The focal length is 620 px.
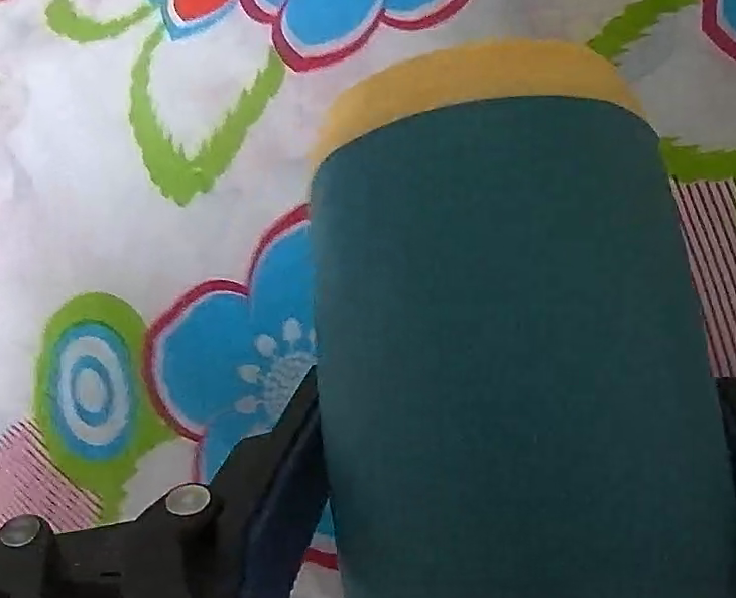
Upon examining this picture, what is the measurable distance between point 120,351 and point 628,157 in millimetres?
143

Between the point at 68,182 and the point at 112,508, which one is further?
the point at 68,182

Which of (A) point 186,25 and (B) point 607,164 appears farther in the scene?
(A) point 186,25

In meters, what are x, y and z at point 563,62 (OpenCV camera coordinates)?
(0.031, -0.038, 0.091)

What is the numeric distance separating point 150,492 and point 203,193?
0.084m

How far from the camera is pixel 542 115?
8.7 centimetres

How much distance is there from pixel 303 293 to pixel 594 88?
89mm

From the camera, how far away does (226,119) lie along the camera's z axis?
0.561 ft

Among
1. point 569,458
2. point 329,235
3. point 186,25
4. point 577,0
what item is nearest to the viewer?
point 569,458

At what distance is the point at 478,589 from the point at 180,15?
0.187 meters

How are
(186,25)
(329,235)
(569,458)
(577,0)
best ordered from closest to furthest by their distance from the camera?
(569,458) → (329,235) → (577,0) → (186,25)

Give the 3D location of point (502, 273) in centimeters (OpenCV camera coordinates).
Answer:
(1.8, -0.3, 8.3)

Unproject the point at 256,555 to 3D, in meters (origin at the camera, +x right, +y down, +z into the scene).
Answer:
(-0.017, 0.036, 0.082)

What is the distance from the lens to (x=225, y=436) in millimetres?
155

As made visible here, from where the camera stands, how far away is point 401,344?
0.087 metres

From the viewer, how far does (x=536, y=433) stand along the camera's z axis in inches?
3.04

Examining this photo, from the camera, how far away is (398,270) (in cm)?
8.9

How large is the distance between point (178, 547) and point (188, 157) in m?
0.122

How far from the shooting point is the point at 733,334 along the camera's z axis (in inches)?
4.87

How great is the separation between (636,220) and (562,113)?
20mm

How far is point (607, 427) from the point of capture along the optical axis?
0.076 meters

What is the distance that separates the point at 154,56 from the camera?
0.604 feet

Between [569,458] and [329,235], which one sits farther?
[329,235]
